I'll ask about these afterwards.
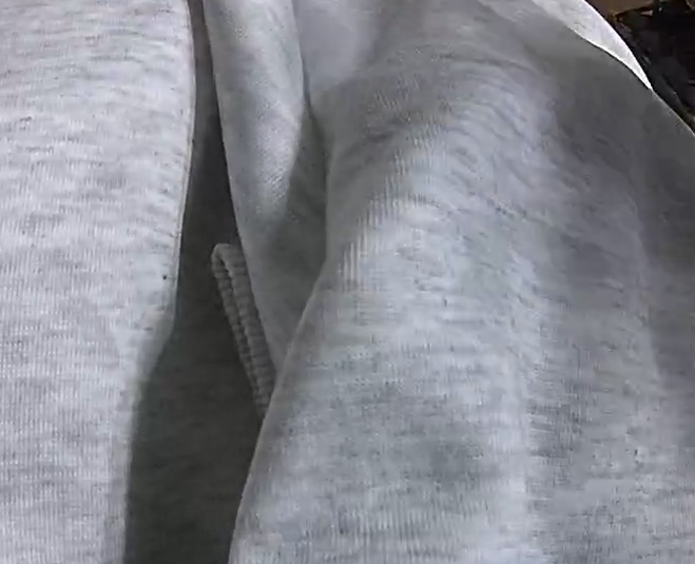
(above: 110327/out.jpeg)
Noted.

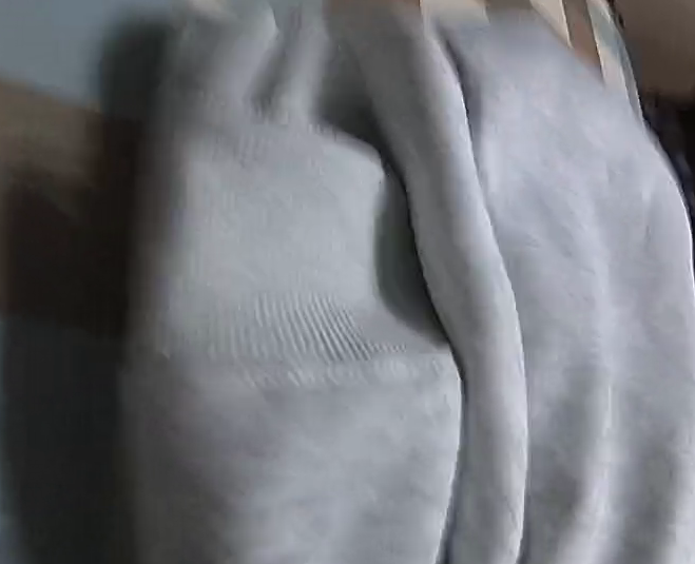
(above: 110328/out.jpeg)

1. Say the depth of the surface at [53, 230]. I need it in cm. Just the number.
17
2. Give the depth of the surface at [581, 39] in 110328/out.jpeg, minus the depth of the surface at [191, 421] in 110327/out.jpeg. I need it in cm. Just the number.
49
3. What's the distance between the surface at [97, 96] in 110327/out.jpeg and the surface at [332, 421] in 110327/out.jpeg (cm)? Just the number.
10
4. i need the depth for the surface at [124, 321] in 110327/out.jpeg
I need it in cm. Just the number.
12
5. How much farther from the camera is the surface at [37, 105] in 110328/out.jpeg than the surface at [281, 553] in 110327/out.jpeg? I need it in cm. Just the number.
9
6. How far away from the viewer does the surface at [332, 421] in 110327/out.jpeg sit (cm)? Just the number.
10
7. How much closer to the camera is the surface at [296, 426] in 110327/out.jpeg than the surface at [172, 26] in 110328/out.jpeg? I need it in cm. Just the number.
12
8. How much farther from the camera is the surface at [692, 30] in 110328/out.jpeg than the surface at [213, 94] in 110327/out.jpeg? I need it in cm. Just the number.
168
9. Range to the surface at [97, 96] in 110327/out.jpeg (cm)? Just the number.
14
